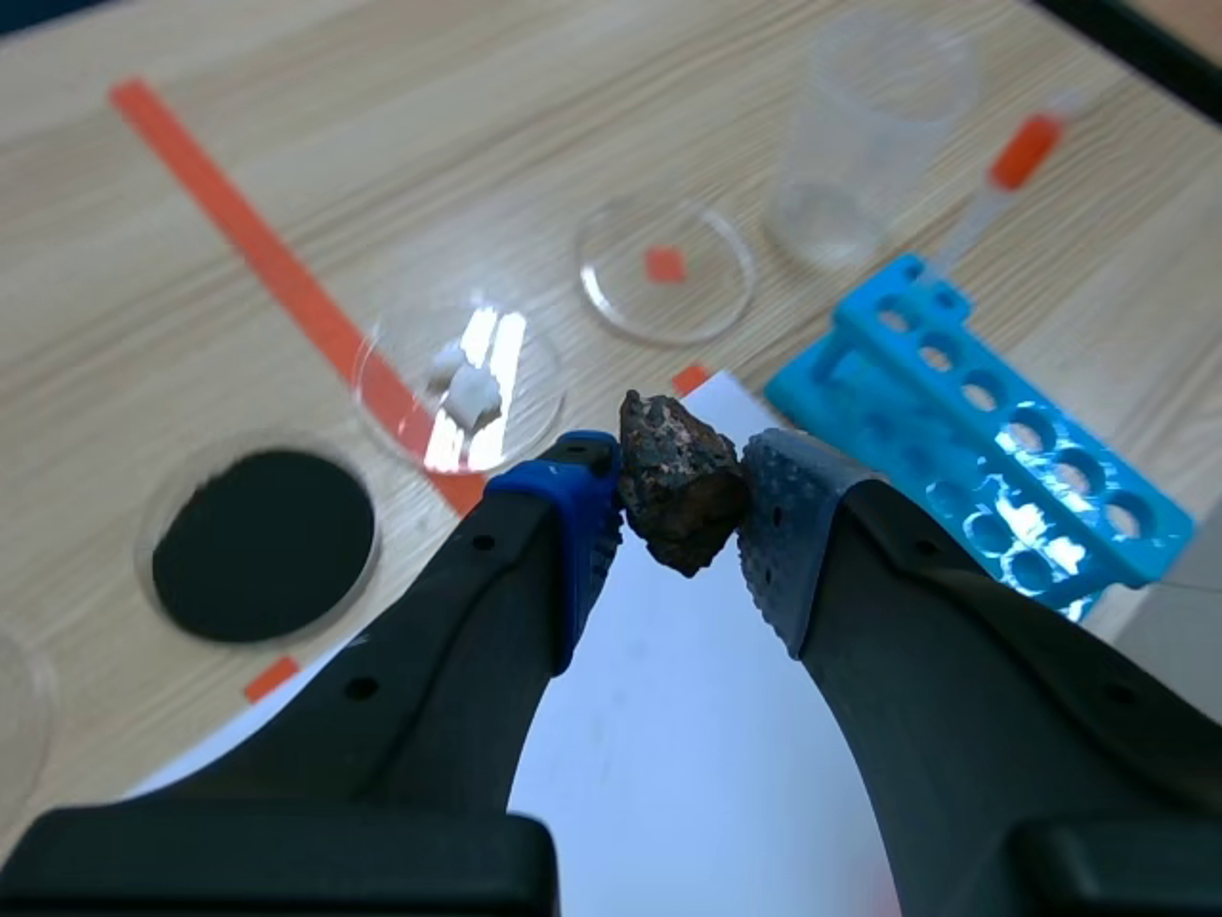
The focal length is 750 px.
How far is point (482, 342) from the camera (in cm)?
34.9
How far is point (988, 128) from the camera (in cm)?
46.2
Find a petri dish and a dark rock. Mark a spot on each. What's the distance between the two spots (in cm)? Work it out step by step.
Petri dish: at (663, 266), depth ≈ 38.2 cm
Dark rock: at (684, 497), depth ≈ 13.4 cm
Gap across the image ≈ 11.0 cm
Depth gap = 38.2 − 13.4 = 24.8 cm
Straight-line distance = √(gap across the image² + depth gap²) = √(11.0² + 24.8²) = 27.1 cm
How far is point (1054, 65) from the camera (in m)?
0.50
